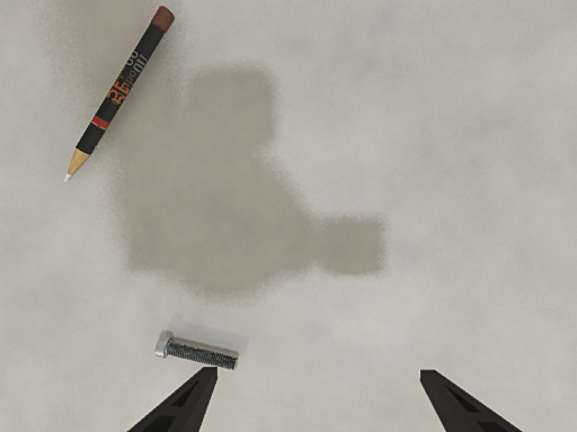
How far is the bolt located at [193, 353] from the pencil located at [121, 88]? Tell me briefly. -> Somewhere around 161 millimeters.
How far is the point at [500, 55] from the point at [571, 263]? Tell me briefly. -> Somewhere around 125 millimeters.
How far is the point at [18, 362] from the point at [82, 250]? Tell me briefly. -> Somewhere around 84 millimeters.
How far is the point at [471, 81] from the point at [316, 63]? Tell me briefly. -> Somewhere around 90 millimeters.
